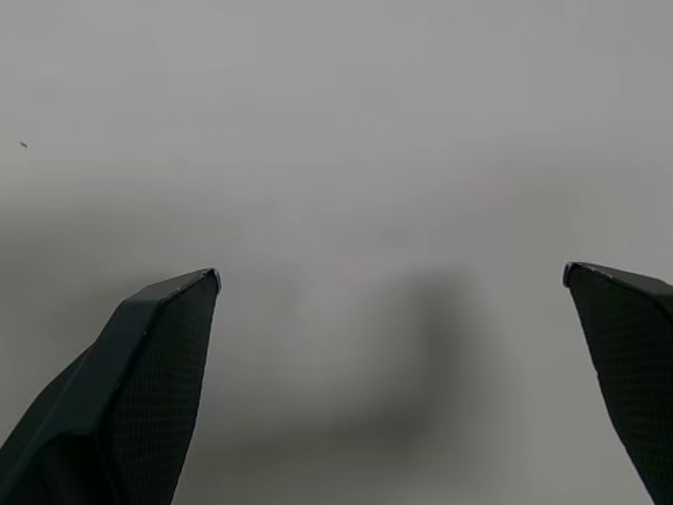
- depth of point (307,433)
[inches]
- 4.5 in
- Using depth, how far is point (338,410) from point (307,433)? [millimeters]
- 9 mm
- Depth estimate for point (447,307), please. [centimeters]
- 13.8 cm
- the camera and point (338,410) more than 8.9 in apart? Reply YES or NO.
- NO
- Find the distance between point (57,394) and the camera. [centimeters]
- 6.3 cm
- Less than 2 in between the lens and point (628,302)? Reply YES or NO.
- NO
